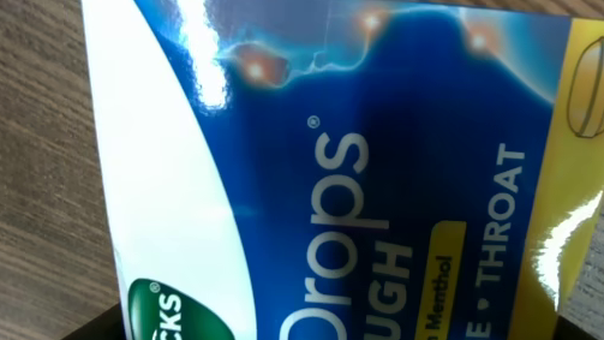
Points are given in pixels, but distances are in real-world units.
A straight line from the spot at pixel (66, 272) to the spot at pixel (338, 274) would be 76 mm long.
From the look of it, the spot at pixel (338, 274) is 61 mm from the camera.
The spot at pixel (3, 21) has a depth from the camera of 84 mm.
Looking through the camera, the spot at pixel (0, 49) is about 86 mm away.
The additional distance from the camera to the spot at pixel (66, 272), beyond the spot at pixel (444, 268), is 42 mm.
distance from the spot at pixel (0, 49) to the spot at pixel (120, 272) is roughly 58 mm
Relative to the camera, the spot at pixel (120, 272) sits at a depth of 65 mm.
